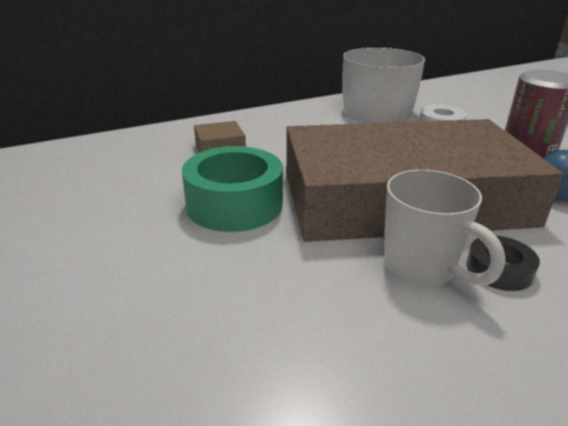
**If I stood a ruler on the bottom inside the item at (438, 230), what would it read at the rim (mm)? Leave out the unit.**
76

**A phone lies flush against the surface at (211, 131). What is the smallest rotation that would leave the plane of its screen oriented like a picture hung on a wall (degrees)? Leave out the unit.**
90

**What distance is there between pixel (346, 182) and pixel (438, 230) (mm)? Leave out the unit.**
101

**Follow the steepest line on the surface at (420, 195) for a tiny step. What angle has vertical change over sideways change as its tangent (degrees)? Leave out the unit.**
86

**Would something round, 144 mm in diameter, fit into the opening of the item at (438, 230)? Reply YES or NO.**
NO

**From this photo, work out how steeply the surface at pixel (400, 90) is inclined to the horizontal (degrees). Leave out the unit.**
87

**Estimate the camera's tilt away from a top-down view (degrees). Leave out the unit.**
58

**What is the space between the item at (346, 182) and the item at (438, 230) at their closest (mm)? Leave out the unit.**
7

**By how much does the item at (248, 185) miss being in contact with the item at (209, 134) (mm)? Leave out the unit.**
68

